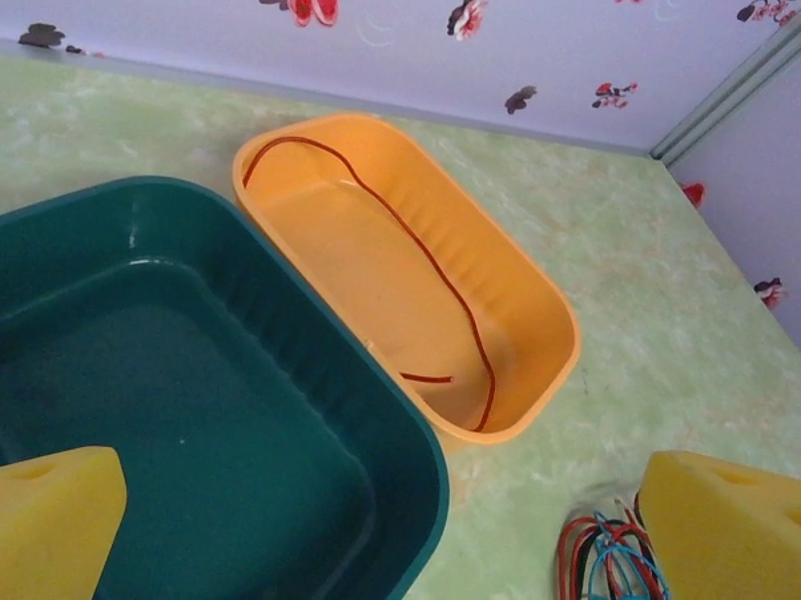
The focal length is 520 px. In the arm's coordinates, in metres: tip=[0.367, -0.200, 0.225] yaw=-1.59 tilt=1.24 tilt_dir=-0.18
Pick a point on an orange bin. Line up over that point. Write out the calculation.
Orange bin: at (546, 310)
Spot straight below the gripper: below the picture
Gap right in the picture ≈ 0.194 m
Gap up in the picture ≈ 0.190 m
Picture right, in the arm's axes = (cos(yaw), sin(yaw)) = (cos(-1.59), sin(-1.59)) = (-0.019, -1.000)
Picture up, in the arm's axes = (-sin(yaw), cos(yaw)) = (1.000, -0.019)
Move = gap right × picture right + gap up × picture up = 0.194 × (-0.019, -1.000) + 0.190 × (1.000, -0.019) = (0.186, -0.198) m
Target = tip + move = (0.367, -0.200) + (0.186, -0.198) = (0.553, -0.398) m
Length of the move = √(0.186² + (-0.198)²) = 0.272 m
Already lined up (within 0.02 m)? 0.272 ≥ 0.02, so no
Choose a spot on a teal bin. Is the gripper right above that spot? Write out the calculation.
Teal bin: at (349, 401)
Spot straight below the gripper: below the picture
Gap right in the picture ≈ 0.054 m
Gap up in the picture ≈ 0.097 m
Picture right, in the arm's axes = (cos(yaw), sin(yaw)) = (cos(-1.59), sin(-1.59)) = (-0.019, -1.000)
Picture up, in the arm's axes = (-sin(yaw), cos(yaw)) = (1.000, -0.019)
Move = gap right × picture right + gap up × picture up = 0.054 × (-0.019, -1.000) + 0.097 × (1.000, -0.019) = (0.096, -0.056) m
Target = tip + move = (0.367, -0.200) + (0.096, -0.056) = (0.463, -0.256) m
Length of the move = √(0.096² + (-0.056)²) = 0.111 m
Lined up (within 0.02 m)? 0.111 ≥ 0.02, so no
